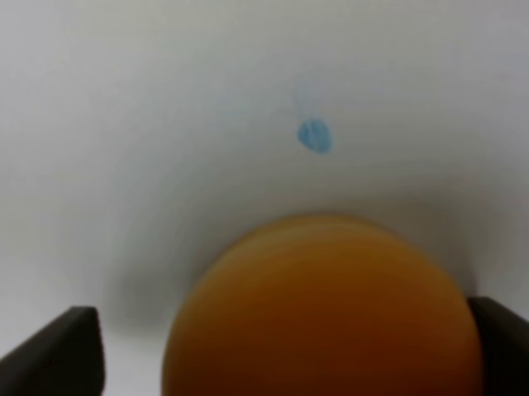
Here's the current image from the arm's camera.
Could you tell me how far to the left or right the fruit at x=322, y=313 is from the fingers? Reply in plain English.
Best guess: 0.007 meters to the right.
